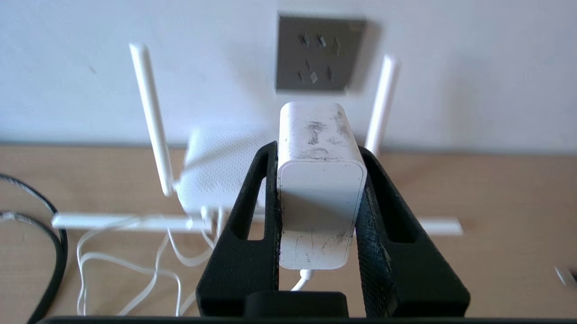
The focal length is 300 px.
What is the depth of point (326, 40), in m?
0.300
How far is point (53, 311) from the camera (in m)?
0.283
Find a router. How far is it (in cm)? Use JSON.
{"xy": [216, 167], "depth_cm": 34.7}
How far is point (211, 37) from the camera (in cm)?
30.0
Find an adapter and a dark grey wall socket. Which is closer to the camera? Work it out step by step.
Adapter: at (321, 194), depth ≈ 10.0 cm
Dark grey wall socket: at (318, 53), depth ≈ 31.0 cm
Comparison: 10.0 < 31.0
Closer to the camera: adapter
